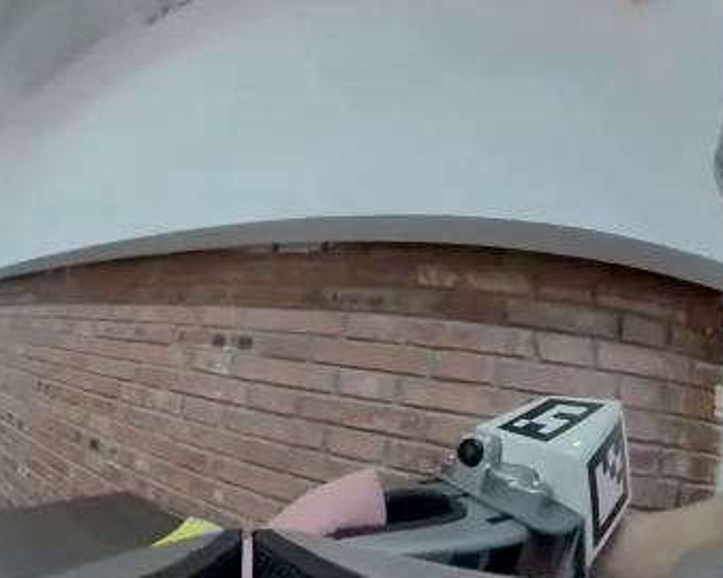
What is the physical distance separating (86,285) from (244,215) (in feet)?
2.408

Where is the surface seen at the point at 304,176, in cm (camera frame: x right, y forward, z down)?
(-10.5, 66.6, -23.0)

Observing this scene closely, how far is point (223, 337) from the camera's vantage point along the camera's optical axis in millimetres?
711

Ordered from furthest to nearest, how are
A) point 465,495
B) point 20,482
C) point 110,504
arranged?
point 20,482
point 110,504
point 465,495

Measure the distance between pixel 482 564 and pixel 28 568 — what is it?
1.909 ft

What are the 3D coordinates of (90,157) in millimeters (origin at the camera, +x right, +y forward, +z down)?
(-922, 919, -560)

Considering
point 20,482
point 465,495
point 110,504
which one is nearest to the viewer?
point 465,495

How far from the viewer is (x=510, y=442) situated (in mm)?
189

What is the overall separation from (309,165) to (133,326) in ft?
2.116

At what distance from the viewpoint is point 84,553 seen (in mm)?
274

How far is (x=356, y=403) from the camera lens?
0.622m

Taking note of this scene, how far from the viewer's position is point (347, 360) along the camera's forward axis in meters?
0.656

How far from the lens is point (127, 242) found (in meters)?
0.737

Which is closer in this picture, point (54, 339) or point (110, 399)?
point (110, 399)

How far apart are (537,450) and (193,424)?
714 mm

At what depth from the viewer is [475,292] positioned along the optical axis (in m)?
0.677

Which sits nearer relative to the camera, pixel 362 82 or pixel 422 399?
pixel 422 399

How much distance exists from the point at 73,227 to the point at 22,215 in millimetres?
585

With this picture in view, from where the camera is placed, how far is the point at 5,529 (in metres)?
0.215

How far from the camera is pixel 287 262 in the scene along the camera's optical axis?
0.758m

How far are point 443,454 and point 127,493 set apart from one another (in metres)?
0.778

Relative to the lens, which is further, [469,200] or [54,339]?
[54,339]

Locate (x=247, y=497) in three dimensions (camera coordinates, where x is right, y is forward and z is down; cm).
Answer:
(-22.0, 56.2, 44.3)
